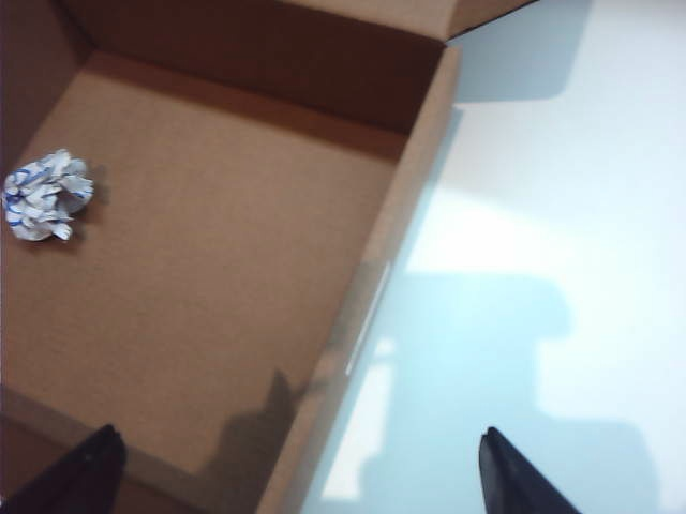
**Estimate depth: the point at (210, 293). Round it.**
~0.22 metres

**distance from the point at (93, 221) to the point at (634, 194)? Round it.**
~0.25 metres

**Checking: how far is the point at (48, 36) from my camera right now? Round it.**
~0.24 metres

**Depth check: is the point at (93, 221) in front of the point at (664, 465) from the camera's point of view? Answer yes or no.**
no

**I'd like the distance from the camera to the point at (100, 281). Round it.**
~0.22 metres

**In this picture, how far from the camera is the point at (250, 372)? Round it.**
~0.21 metres

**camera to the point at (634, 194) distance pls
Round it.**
~0.22 metres

